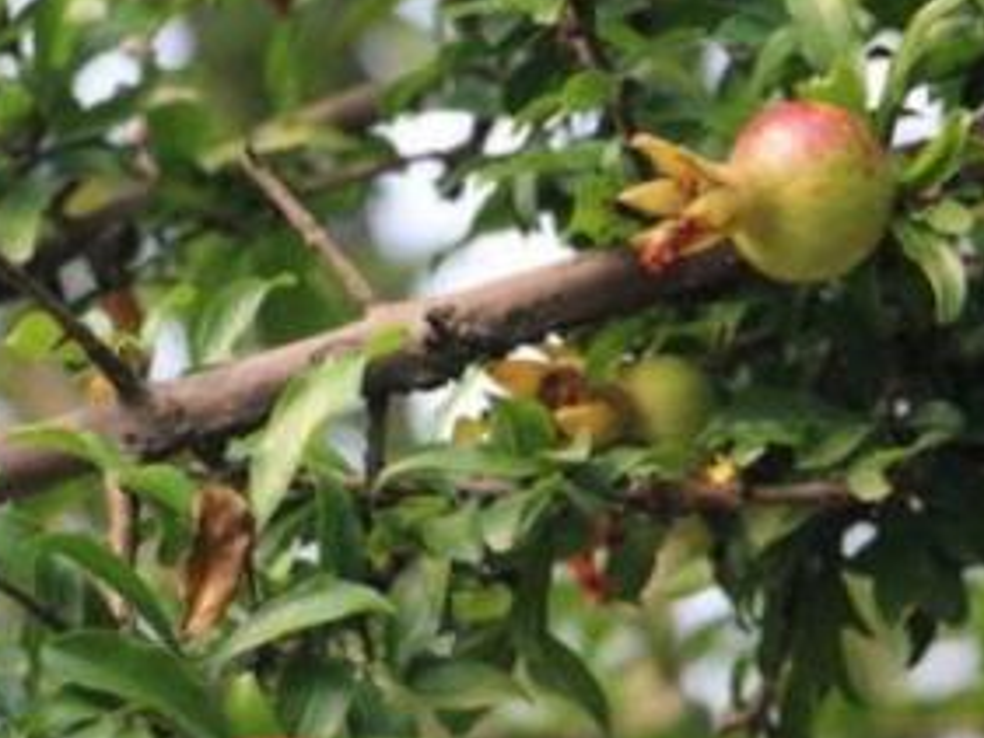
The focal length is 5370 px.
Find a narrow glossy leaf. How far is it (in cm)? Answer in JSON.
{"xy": [138, 680], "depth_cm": 125.1}
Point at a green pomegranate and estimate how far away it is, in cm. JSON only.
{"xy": [772, 194], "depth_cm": 132.1}
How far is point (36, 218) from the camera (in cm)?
154.4
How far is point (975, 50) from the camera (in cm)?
139.1
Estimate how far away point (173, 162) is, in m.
1.613
